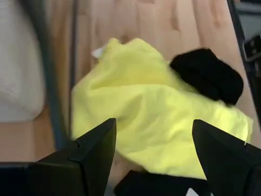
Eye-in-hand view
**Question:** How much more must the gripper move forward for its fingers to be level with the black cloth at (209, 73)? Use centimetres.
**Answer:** 17.8

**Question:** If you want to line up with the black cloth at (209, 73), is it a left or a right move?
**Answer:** right

